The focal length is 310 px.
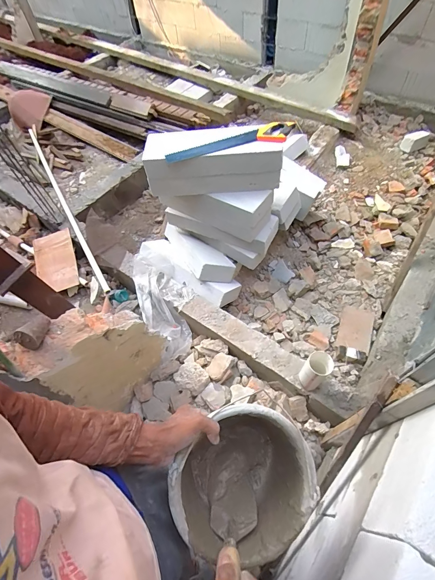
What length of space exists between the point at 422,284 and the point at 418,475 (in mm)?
1445

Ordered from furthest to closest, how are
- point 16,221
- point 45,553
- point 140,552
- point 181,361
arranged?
point 16,221 > point 181,361 > point 140,552 > point 45,553

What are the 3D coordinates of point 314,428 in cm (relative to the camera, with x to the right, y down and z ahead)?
(44.5, 63.3, 141.8)

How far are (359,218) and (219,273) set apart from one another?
120.0 centimetres

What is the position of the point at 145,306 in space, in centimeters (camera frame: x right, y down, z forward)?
(-39.0, 8.9, 167.5)

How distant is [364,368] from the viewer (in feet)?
5.074

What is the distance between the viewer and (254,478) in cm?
62.2

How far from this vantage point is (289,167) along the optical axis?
6.190 feet

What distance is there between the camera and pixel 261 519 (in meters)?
0.563

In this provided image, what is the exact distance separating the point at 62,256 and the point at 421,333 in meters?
2.069

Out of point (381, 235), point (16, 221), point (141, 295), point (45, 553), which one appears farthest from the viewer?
point (16, 221)

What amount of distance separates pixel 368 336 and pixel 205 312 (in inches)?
34.60

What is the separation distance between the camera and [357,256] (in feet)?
6.597

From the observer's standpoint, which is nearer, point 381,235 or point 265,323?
point 265,323

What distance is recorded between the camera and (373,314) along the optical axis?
1.733 m

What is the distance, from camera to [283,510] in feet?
1.784

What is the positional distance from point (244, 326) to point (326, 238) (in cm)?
98.8

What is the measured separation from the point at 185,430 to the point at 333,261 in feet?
5.860

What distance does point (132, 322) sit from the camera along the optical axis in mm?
1182

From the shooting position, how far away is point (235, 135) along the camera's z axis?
140.4 cm

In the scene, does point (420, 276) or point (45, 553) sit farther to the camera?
point (420, 276)

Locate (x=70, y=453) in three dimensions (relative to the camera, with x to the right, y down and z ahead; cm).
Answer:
(-18.9, 21.0, 39.7)

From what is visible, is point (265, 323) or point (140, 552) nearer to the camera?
point (140, 552)
